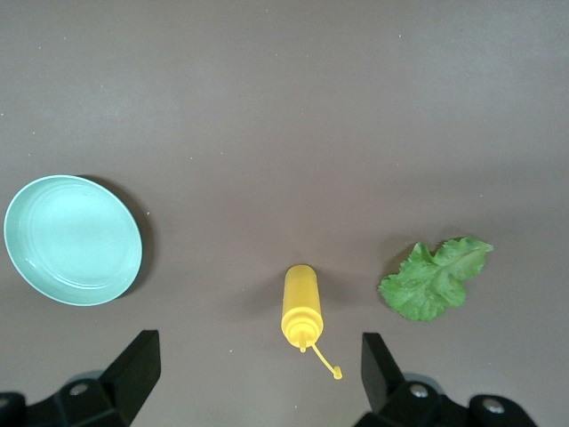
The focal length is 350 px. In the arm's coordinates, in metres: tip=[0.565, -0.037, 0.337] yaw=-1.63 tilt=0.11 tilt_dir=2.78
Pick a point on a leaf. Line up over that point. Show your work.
Leaf: at (425, 286)
Where the gripper would land: (284, 204)
Offset right in the picture ~ 0.208 m
Offset up in the picture ~ -0.123 m
Picture right, in the arm's axes = (cos(yaw), sin(yaw)) = (cos(-1.63), sin(-1.63)) = (-0.059, -0.998)
Picture up, in the arm's axes = (-sin(yaw), cos(yaw)) = (0.998, -0.059)
Move = offset right * picture right + offset up * picture up = 0.208 * (-0.059, -0.998) + (-0.123) * (0.998, -0.059) = (-0.135, -0.200) m
Goal = tip + move = (0.565, -0.037) + (-0.135, -0.200) = (0.430, -0.237) m
Length of the move = sqrt((-0.135)**2 + (-0.200)**2) = 0.241 m
Lined up before the move (within 0.02 m)? 0.241 >= 0.02, so no
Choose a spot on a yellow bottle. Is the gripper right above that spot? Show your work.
Yellow bottle: at (303, 324)
Where the gripper would land: (284, 204)
Offset right in the picture ~ 0.024 m
Offset up in the picture ~ -0.105 m
Picture right, in the arm's axes = (cos(yaw), sin(yaw)) = (cos(-1.63), sin(-1.63)) = (-0.059, -0.998)
Picture up, in the arm's axes = (-sin(yaw), cos(yaw)) = (0.998, -0.059)
Move = offset right * picture right + offset up * picture up = 0.024 * (-0.059, -0.998) + (-0.105) * (0.998, -0.059) = (-0.106, -0.018) m
Goal = tip + move = (0.565, -0.037) + (-0.106, -0.018) = (0.459, -0.055) m
Length of the move = sqrt((-0.106)**2 + (-0.018)**2) = 0.108 m
Lined up (within 0.02 m)? 0.108 >= 0.02, so no
